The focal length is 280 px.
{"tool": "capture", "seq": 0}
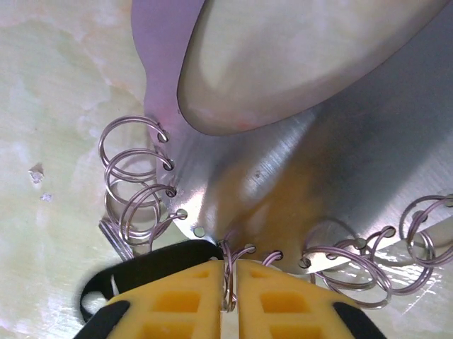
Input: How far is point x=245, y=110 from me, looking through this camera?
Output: 0.090 meters
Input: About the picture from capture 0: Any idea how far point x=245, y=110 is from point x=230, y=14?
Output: 0.029 meters
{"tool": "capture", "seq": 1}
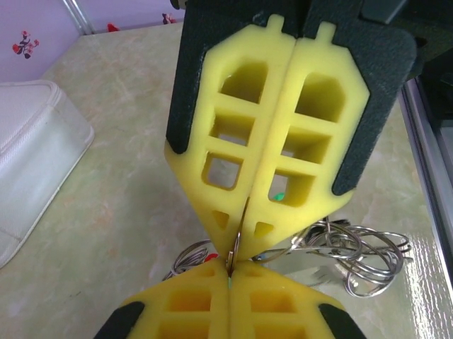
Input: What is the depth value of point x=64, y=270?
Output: 0.301 meters
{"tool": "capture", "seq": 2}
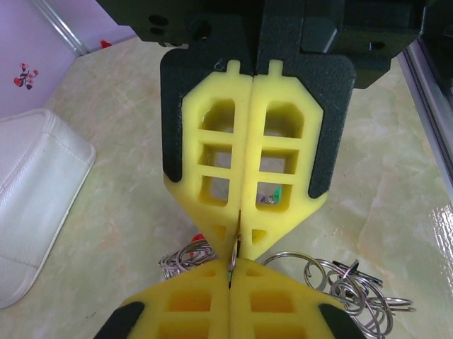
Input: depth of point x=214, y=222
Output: 0.091 meters
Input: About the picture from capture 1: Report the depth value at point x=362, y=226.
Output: 0.250 meters
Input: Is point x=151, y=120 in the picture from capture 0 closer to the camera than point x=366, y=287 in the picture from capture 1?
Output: Yes
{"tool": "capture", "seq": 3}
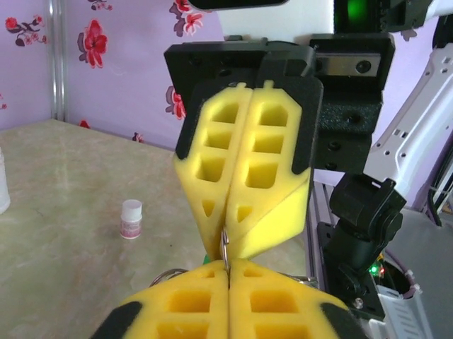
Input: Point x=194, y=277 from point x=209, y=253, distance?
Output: 0.016 meters
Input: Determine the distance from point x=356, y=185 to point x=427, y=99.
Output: 0.135 meters
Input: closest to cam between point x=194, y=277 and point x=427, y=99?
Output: Point x=194, y=277
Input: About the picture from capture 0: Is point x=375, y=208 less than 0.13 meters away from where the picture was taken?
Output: Yes
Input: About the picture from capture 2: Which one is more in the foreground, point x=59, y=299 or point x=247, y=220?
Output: Point x=247, y=220
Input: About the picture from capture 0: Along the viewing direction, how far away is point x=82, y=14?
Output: 0.090 meters
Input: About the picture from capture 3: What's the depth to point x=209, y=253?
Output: 0.092 meters
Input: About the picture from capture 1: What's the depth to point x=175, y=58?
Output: 0.550 meters
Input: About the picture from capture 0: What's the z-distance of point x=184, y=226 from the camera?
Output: 0.105 meters
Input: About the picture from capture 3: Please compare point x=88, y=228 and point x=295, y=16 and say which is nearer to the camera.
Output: Point x=295, y=16
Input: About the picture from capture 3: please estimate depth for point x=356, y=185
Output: 0.371 meters
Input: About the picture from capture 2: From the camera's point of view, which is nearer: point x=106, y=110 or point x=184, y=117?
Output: Point x=184, y=117
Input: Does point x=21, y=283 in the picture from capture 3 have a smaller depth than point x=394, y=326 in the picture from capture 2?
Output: No
